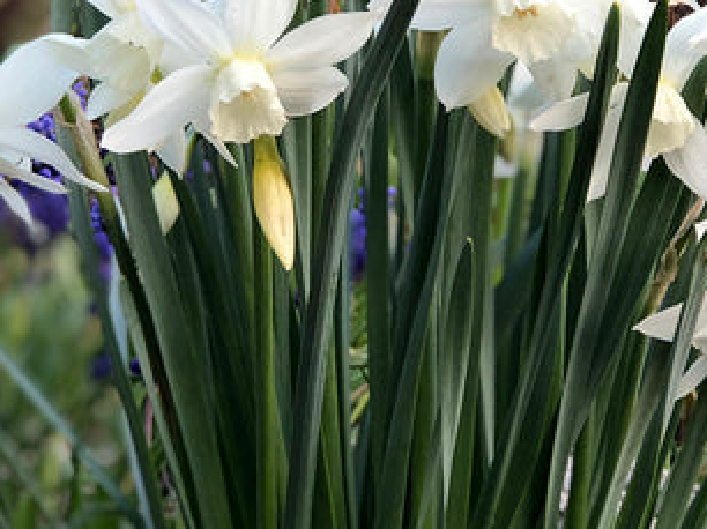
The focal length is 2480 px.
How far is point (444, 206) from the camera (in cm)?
58.3
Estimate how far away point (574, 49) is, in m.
0.556
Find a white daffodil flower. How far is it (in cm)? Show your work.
Position in the image: (239, 56)
Opposite edges: (105, 146), (361, 12)
Size in pixels = √((361 − 105)² + (146 − 12)²) = 289 px
Physical size ≈ 6.3 cm
Distance from the camera = focal length × physical size ÷ size in pixels = 2480 × 6.3 ÷ 289 = 54.1 cm
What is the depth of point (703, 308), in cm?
57.7
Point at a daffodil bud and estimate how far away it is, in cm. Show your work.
Position in the image: (273, 199)
Opposite edges: (262, 135), (287, 271)
Size in pixels = √((287 − 262)² + (271 − 135)²) = 138 px
Physical size ≈ 3.1 cm
Distance from the camera = focal length × physical size ÷ size in pixels = 2480 × 3.1 ÷ 138 = 55.7 cm
